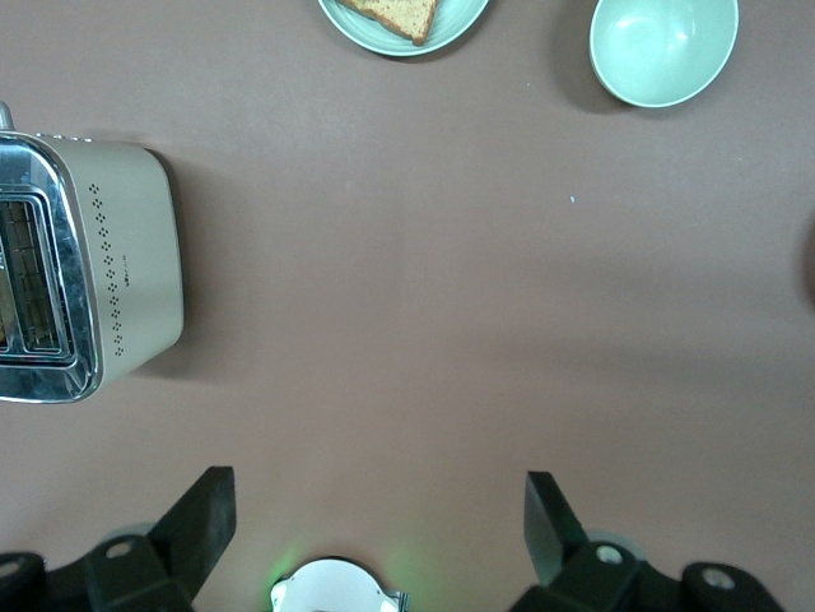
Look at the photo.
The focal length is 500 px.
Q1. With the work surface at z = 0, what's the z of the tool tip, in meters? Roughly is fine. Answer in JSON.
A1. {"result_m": 0.44}

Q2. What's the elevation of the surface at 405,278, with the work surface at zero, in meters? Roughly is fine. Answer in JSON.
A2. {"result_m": 0.00}

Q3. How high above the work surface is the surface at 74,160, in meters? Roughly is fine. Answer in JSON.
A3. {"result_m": 0.15}

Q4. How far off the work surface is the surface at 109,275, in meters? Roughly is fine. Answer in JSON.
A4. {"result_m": 0.15}

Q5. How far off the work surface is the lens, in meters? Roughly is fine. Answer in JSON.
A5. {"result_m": 0.59}

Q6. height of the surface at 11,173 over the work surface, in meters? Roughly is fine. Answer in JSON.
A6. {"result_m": 0.18}

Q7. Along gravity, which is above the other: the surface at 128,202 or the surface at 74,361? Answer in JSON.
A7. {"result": "surface at 74,361"}

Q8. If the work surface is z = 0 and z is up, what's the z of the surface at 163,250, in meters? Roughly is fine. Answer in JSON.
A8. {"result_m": 0.05}

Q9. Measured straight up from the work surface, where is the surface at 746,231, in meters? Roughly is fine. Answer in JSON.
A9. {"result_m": 0.00}

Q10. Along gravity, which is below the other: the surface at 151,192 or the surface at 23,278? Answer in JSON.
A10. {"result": "surface at 151,192"}

